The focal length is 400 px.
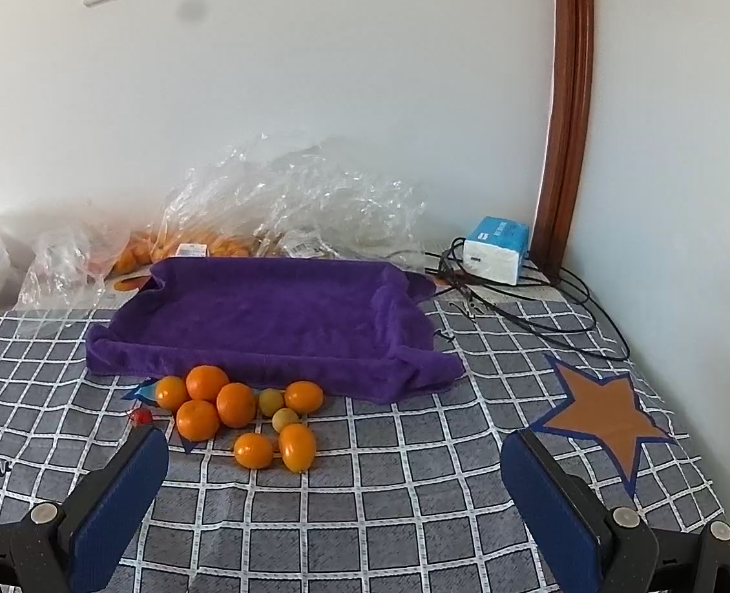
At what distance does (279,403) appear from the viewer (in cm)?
34.5

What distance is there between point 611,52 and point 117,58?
0.83 metres

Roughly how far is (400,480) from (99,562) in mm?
277

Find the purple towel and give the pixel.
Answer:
(260,323)

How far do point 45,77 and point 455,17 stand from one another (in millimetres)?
735

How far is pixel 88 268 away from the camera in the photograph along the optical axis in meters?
0.49

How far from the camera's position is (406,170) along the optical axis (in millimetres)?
665

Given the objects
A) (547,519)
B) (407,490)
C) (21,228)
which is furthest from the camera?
(21,228)

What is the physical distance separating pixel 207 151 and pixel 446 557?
65.5 centimetres

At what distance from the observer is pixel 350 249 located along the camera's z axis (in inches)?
23.27

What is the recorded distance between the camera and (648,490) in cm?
27.2

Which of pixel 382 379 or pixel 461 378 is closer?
pixel 382 379

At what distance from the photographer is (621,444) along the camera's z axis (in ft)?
1.04

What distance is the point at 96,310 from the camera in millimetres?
460

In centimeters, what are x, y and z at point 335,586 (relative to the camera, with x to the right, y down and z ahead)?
(-1.6, 19.8, 22.0)

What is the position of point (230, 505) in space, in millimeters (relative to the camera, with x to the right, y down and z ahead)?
(-101, 159, 262)

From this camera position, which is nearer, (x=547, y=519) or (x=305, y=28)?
(x=547, y=519)

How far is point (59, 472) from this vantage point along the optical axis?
25.3cm
